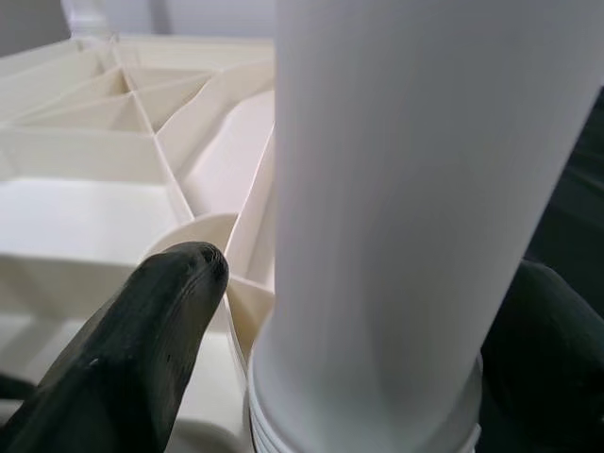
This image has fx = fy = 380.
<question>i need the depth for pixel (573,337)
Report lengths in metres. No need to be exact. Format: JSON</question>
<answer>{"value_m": 0.06}</answer>
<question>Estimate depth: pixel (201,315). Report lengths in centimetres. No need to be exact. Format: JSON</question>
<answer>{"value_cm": 8}</answer>
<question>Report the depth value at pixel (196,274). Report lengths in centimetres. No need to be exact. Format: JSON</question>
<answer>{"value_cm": 8}</answer>
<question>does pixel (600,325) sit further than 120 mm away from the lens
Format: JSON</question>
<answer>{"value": false}</answer>
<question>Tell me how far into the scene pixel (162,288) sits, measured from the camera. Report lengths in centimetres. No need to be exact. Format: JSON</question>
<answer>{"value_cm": 7}</answer>
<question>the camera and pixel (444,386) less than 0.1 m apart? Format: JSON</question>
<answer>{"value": true}</answer>
